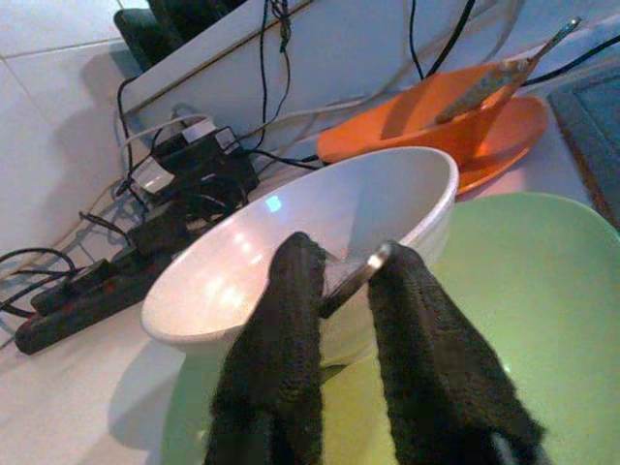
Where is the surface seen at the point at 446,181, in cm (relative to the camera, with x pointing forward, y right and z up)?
(16.6, 5.8, 2.2)

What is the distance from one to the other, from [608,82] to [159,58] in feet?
2.161

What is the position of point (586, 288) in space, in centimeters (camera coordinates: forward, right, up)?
(14.9, 10.7, -2.2)

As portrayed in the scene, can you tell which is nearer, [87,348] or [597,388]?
[597,388]

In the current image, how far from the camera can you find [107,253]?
62.9 cm

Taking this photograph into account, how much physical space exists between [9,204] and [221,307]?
1.668 feet

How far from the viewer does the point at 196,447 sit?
0.169 meters

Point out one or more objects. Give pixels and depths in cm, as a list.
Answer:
- fork [354,280]: 8.8 cm

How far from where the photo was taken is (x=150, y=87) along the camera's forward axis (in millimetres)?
647

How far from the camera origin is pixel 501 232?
203 mm

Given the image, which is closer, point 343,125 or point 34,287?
point 343,125

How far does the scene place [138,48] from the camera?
0.673 m

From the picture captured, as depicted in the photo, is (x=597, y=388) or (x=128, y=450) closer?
(x=597, y=388)

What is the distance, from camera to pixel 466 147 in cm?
29.8

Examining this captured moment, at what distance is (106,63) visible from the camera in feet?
2.303

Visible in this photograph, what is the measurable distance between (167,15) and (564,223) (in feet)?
2.131

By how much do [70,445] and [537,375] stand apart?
26.6 centimetres

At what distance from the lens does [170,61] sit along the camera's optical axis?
0.603 meters
